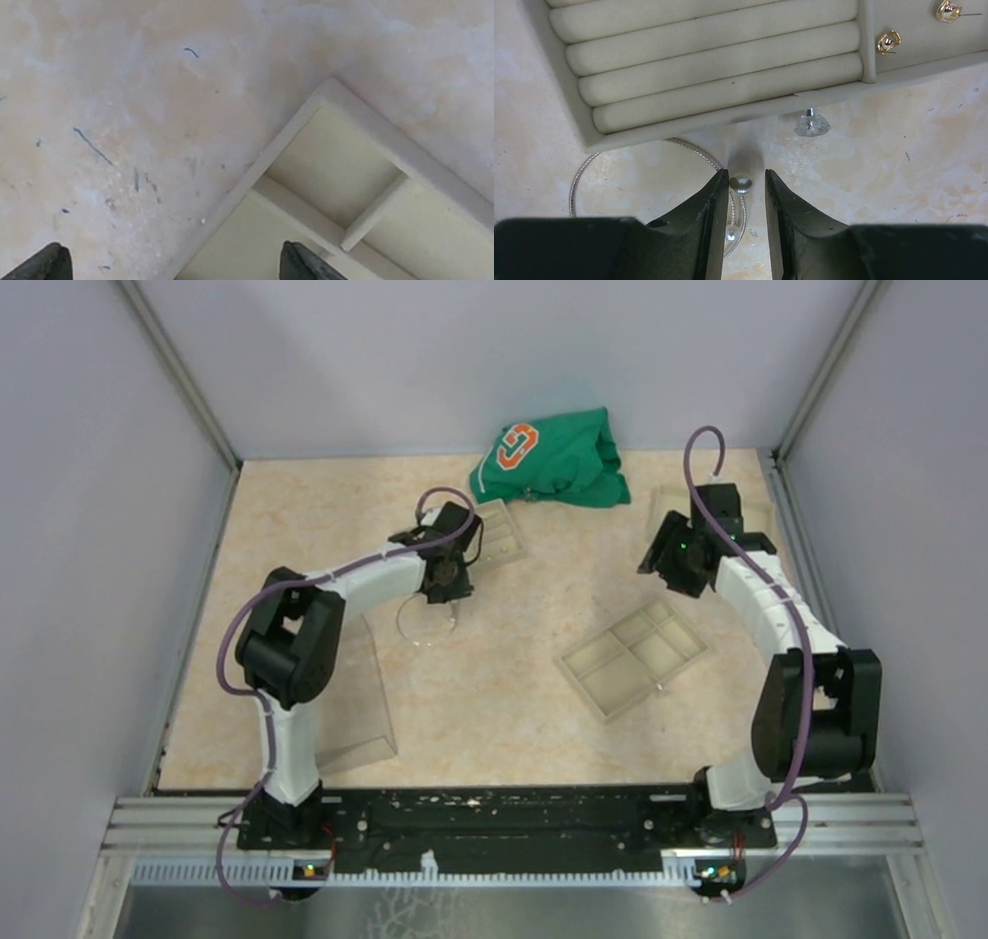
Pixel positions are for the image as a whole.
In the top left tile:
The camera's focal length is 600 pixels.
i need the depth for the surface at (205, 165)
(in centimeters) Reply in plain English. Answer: From the viewpoint of this photo, the surface at (205, 165) is 25.8 cm away.
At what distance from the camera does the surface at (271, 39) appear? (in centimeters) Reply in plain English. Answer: The surface at (271, 39) appears at a camera distance of 23.6 cm.
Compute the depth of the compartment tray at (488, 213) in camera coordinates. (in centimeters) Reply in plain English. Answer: Seen from the camera, the compartment tray at (488, 213) lies at a depth of 22.1 cm.
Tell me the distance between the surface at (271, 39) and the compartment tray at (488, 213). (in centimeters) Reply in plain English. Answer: The vector from the surface at (271, 39) to the compartment tray at (488, 213) has a length of 10.3 cm.
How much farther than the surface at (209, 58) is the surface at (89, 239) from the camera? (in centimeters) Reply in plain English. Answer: The depth gap between the surface at (209, 58) and the farther surface at (89, 239) is 4.0 cm.
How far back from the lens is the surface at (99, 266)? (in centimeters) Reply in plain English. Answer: The camera sees the surface at (99, 266) at a depth of 28.7 cm.
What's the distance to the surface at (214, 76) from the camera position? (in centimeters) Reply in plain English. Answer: The estimated depth of the surface at (214, 76) from the camera is 24.6 cm.
